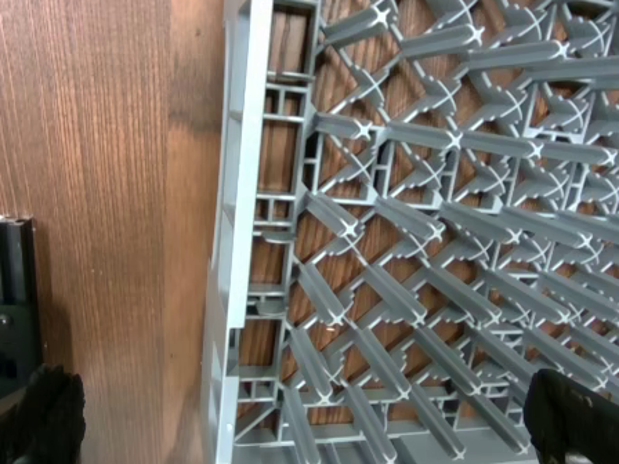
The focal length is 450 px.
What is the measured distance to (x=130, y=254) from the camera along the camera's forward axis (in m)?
0.31

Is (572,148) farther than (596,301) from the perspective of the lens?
No

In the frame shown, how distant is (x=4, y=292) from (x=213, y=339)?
0.457ft

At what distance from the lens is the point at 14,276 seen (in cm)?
28.5

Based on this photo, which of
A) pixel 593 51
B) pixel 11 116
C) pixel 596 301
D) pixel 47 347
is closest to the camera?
pixel 11 116

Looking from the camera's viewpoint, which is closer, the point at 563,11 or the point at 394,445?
the point at 563,11

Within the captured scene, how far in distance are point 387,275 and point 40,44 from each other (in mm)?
275

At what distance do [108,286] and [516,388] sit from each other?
0.35 meters

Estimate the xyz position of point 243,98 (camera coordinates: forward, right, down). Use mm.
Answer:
(206, -30, -61)

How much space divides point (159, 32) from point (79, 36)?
48 mm

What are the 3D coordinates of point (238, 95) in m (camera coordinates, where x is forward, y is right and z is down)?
(0.213, -0.034, -0.065)

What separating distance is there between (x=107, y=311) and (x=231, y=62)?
0.655ft

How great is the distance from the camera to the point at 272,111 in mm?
295

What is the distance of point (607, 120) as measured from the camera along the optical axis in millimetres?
348

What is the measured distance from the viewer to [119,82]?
11.16 inches

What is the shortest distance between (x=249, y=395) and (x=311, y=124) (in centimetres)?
20.9

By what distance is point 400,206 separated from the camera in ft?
1.06

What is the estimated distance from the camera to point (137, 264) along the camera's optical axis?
316 millimetres

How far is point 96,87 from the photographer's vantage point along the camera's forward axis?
281mm

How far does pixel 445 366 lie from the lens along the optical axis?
359 millimetres

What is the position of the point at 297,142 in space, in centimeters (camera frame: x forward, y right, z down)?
(30.4, -0.8, -6.0)

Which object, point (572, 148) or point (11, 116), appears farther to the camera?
point (572, 148)

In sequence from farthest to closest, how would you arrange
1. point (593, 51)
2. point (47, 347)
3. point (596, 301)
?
point (596, 301), point (593, 51), point (47, 347)
